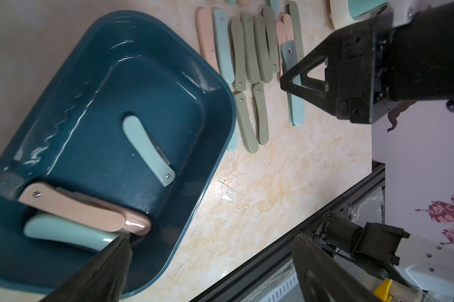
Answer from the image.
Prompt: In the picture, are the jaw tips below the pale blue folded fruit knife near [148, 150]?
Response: Yes.

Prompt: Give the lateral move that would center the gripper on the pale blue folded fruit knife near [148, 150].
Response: 7.6 centimeters left.

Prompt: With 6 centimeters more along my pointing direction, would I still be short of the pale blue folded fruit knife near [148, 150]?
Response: Yes.

